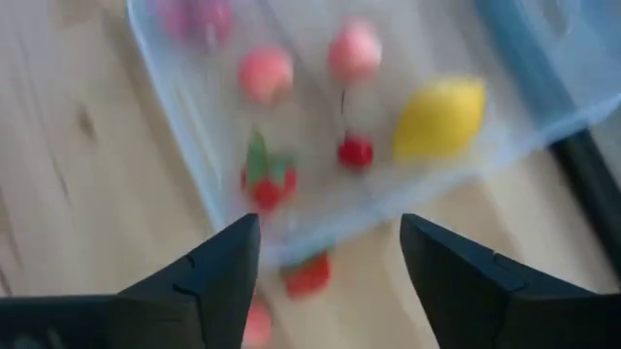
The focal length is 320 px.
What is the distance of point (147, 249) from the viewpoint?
19.8 cm

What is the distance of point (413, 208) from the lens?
8.27 inches

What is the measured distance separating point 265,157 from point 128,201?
97 millimetres

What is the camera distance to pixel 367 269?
205mm

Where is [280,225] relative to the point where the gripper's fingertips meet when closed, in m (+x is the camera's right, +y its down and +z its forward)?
(-0.030, 0.014, 0.094)

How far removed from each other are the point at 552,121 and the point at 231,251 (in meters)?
0.23

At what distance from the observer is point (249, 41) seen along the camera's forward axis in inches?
8.26

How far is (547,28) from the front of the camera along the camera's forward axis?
0.17m

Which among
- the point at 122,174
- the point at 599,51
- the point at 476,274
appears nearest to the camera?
the point at 476,274

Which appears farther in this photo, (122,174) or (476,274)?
(122,174)

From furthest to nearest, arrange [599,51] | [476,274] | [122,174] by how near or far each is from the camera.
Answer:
[122,174], [599,51], [476,274]

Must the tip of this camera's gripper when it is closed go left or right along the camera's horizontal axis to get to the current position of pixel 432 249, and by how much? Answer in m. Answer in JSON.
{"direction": "right", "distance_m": 0.022}

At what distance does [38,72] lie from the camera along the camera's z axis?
20.3cm

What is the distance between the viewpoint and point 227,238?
83 millimetres

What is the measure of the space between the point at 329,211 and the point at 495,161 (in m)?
0.12

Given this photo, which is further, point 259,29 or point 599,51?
point 259,29

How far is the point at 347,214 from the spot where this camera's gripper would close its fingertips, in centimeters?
9.9

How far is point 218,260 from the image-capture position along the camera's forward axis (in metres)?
0.07

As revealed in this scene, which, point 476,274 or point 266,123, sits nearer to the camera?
point 476,274

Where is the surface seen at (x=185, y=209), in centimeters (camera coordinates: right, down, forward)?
(-8.0, 2.3, 20.2)

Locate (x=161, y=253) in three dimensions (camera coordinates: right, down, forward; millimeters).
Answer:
(-94, 50, 198)

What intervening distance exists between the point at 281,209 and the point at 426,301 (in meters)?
0.12

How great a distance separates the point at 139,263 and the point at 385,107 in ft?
0.62

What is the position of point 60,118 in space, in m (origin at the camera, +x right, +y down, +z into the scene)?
(-0.162, -0.036, 0.202)

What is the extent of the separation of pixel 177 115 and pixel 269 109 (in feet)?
0.20

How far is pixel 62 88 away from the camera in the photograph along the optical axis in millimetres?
203

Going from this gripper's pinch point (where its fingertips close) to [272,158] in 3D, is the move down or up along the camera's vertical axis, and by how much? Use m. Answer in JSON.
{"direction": "up", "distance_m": 0.028}
